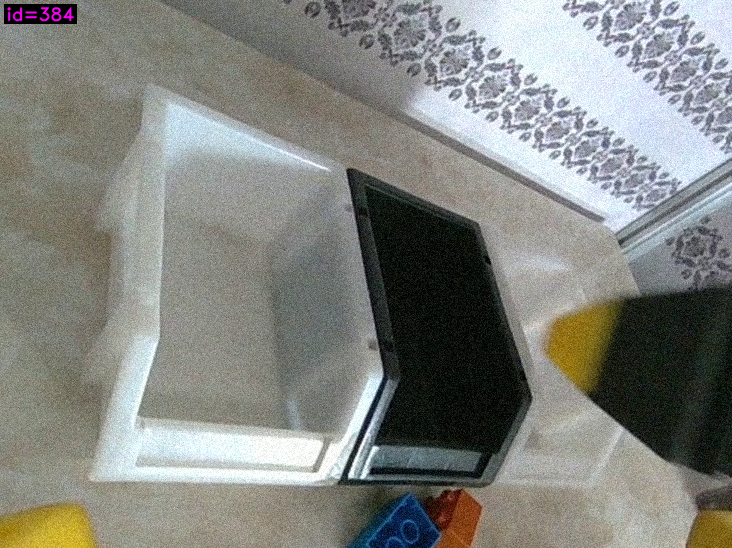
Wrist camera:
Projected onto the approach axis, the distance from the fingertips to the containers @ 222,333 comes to nine inches.
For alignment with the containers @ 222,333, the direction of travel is left.
